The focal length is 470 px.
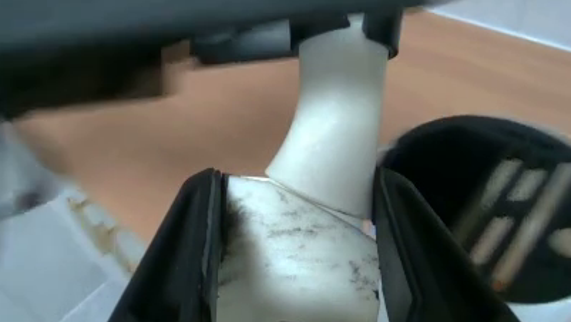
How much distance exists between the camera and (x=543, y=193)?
303 millimetres

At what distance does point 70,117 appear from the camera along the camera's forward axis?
757mm

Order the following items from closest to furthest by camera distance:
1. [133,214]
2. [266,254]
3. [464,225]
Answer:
[266,254] → [464,225] → [133,214]

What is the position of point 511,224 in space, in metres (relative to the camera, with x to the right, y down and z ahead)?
(0.138, 0.039, 0.291)

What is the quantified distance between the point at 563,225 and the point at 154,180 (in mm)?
490

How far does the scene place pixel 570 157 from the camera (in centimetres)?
31.4

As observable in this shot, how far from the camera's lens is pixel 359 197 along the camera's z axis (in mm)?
134

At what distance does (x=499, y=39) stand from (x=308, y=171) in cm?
75.5

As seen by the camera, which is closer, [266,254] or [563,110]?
[266,254]

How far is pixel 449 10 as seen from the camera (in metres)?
0.80

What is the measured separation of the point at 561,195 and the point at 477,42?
1.770 ft

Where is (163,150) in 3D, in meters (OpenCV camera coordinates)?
(-0.179, -0.014, 0.674)

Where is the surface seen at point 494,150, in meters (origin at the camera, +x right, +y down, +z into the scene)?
(0.142, -0.007, 0.328)

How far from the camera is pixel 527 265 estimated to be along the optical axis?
10.64 inches

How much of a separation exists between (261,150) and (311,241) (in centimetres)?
52.0

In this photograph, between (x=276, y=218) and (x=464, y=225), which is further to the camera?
(x=464, y=225)

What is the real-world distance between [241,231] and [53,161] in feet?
2.13

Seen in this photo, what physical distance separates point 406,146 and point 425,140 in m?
0.02

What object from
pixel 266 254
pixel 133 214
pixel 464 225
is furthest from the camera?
pixel 133 214

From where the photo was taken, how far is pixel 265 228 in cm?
13.2

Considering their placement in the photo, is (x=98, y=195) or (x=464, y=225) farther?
(x=98, y=195)

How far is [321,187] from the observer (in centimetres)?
13.2

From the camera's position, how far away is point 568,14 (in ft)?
2.20
